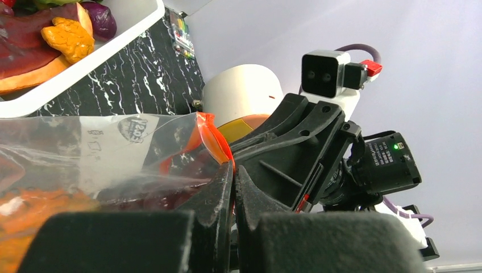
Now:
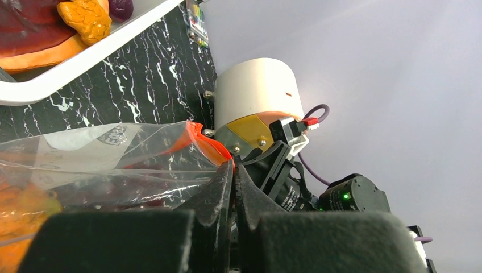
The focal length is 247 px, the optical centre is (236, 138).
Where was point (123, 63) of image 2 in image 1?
[110, 79]
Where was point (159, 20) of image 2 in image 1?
[144, 36]
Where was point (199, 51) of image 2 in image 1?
[186, 62]
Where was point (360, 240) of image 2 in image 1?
on the gripper
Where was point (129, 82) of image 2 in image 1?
[117, 96]
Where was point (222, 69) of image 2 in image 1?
[209, 78]
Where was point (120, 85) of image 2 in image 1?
[108, 99]
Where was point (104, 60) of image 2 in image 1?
[91, 77]
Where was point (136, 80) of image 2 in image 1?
[124, 94]
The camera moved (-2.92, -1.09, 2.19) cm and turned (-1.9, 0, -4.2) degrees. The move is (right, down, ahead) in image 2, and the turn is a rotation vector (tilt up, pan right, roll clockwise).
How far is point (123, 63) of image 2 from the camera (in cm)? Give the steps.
Match in image 1: (110, 79)
Lens distortion: small
With the camera's turn undone = (110, 79) rotated by (1.9, 0, 4.2) degrees = (114, 61)
Parallax in x = 114 - 123 = -9 px, too small to triangulate
Depth ~ 47.7 cm
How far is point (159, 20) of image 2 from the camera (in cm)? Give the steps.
Match in image 1: (144, 36)
Lens distortion: small
With the camera's turn undone = (144, 36) rotated by (1.9, 0, 4.2) degrees = (151, 20)
Parallax in x = 151 - 159 = -8 px, too small to triangulate
Depth ~ 62.0 cm
